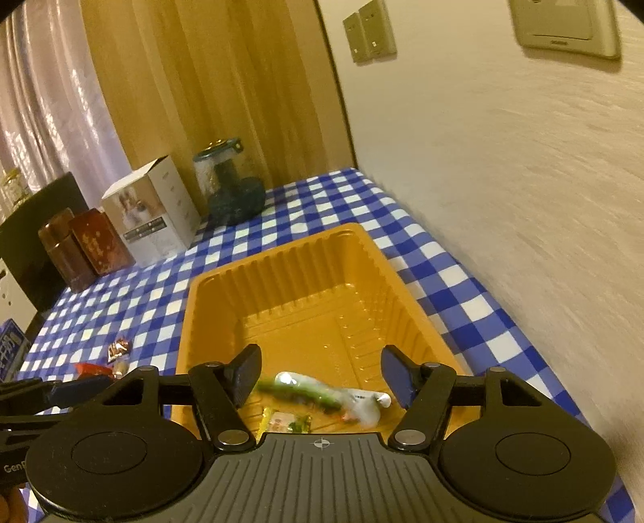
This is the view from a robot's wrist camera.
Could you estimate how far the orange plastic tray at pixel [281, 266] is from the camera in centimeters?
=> 35.4 centimeters
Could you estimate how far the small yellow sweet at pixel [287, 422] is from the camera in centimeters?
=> 23.1 centimeters
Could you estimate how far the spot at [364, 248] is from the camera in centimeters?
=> 31.4 centimeters
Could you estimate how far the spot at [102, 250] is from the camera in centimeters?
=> 56.3 centimeters
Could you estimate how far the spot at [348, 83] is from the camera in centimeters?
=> 51.9 centimeters
